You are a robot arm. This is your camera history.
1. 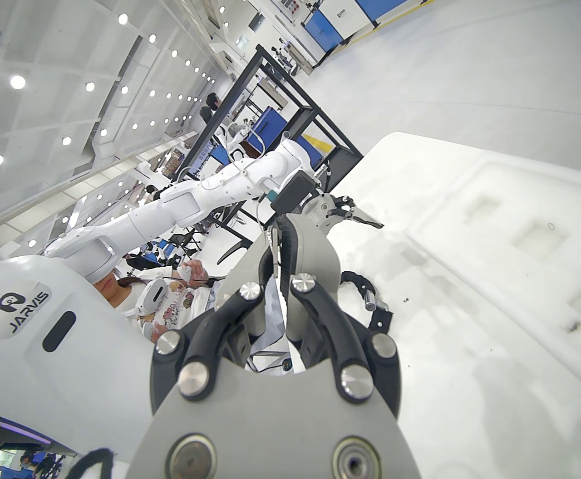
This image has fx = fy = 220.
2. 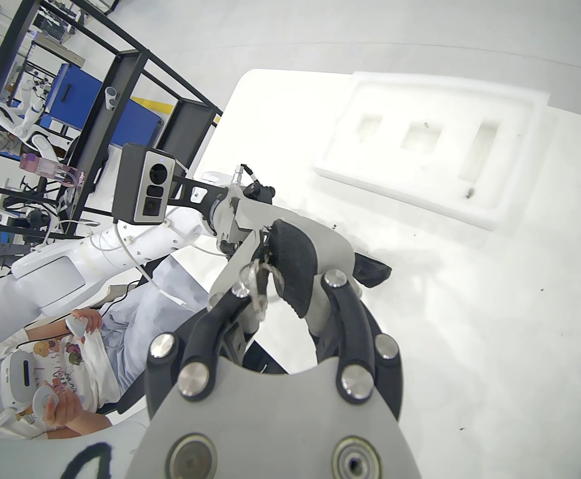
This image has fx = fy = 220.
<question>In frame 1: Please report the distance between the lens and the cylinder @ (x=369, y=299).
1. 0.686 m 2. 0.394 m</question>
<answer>2.</answer>
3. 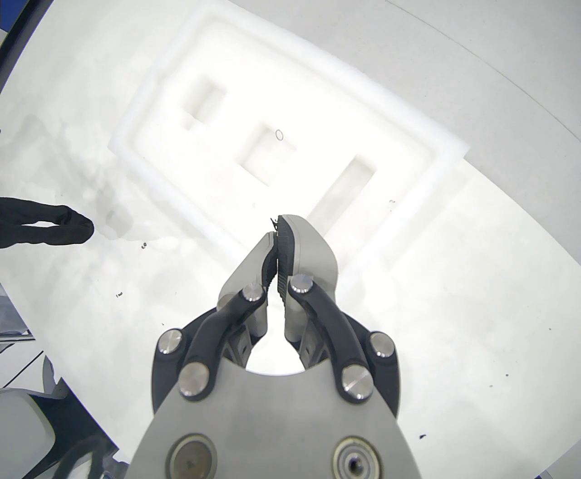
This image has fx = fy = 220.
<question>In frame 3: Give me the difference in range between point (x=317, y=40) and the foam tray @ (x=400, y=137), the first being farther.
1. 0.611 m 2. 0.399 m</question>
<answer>1.</answer>
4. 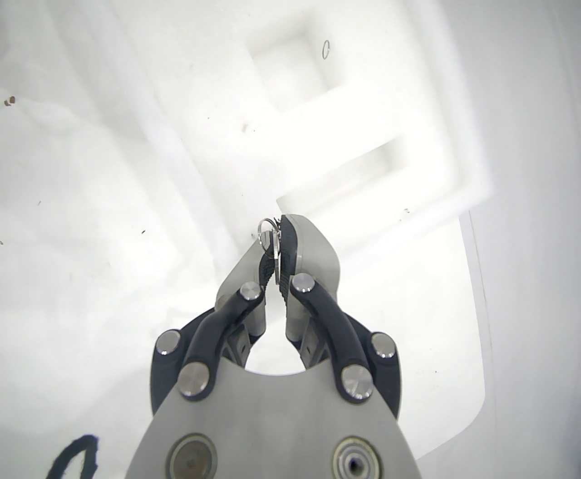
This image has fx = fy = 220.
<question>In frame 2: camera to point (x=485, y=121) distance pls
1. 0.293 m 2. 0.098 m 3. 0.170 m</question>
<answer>1.</answer>
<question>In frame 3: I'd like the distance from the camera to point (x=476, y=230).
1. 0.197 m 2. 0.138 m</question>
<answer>1.</answer>
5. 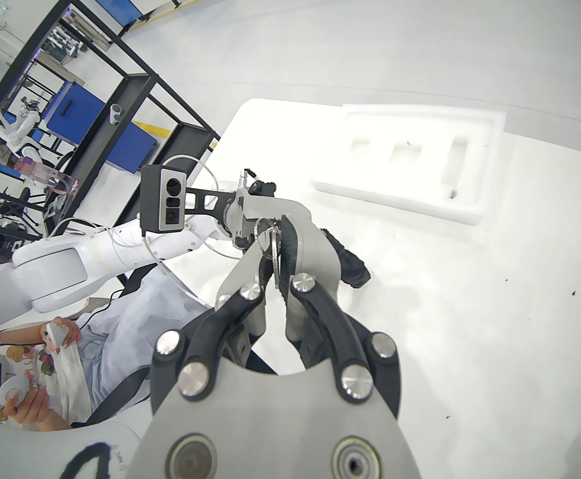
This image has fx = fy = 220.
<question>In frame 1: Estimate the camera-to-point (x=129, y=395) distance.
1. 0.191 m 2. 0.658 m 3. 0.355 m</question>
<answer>3.</answer>
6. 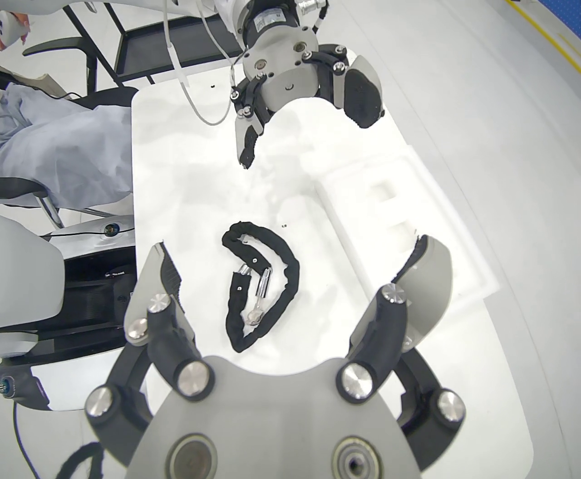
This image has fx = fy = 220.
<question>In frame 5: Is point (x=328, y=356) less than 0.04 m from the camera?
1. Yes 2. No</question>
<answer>2.</answer>
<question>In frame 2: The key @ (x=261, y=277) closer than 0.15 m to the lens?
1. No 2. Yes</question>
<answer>2.</answer>
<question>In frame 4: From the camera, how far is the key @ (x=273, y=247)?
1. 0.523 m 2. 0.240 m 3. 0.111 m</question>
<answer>3.</answer>
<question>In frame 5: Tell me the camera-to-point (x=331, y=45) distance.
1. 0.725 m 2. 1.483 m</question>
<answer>2.</answer>
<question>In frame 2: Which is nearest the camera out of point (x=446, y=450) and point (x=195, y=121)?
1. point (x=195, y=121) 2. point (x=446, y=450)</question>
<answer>2.</answer>
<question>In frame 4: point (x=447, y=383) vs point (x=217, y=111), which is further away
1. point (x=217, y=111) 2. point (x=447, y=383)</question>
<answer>2.</answer>
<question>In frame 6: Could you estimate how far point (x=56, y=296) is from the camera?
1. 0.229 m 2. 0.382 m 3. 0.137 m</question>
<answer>2.</answer>
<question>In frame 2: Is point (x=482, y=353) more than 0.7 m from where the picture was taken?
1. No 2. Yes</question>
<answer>1.</answer>
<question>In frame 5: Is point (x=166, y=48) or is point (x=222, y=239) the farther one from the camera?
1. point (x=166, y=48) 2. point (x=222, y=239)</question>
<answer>1.</answer>
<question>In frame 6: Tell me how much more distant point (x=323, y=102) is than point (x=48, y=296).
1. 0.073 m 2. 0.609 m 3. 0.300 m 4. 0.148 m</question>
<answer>4.</answer>
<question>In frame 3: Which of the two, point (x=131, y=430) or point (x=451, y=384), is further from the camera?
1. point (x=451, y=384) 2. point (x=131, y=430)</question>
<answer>2.</answer>
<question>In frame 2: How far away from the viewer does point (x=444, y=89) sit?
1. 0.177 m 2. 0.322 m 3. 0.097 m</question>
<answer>2.</answer>
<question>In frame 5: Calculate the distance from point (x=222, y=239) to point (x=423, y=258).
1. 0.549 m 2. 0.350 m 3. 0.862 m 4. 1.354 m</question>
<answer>2.</answer>
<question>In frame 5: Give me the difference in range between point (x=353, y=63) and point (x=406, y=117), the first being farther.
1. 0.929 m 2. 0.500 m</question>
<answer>1.</answer>
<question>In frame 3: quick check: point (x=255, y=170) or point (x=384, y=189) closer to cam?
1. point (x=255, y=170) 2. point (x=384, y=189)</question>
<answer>2.</answer>
